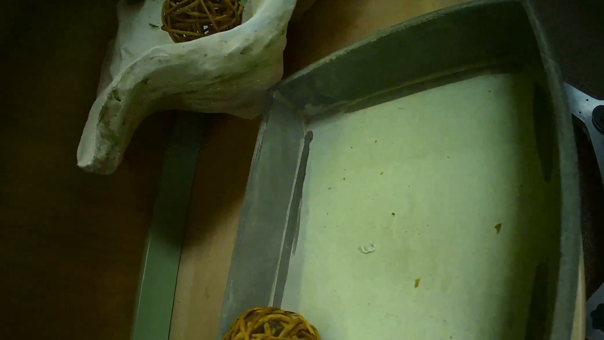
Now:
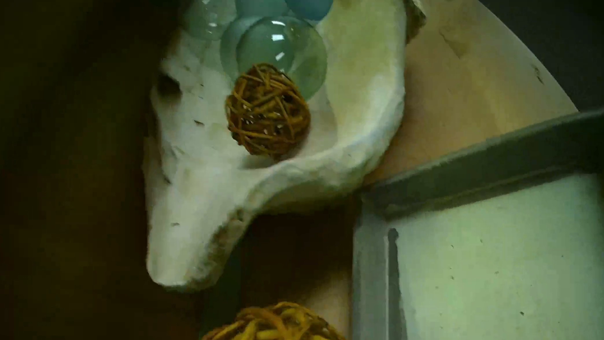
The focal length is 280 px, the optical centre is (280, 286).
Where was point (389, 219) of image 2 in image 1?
[309, 121]
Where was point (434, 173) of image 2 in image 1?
[334, 67]
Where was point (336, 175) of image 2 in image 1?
[211, 60]
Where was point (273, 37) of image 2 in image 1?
out of view
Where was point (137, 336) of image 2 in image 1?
[85, 225]
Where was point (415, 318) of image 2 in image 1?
[307, 217]
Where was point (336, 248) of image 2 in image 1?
hidden
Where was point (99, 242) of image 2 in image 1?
[58, 138]
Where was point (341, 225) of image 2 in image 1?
hidden
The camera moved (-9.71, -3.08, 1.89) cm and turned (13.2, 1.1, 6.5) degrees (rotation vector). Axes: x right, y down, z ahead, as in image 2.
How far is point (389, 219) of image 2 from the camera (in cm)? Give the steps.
In image 1: (309, 121)
Lens distortion: too large to triangulate
Estimated depth ≈ 26.4 cm
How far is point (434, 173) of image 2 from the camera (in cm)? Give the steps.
In image 1: (334, 67)
Lens distortion: too large to triangulate
Estimated depth ≈ 20.1 cm
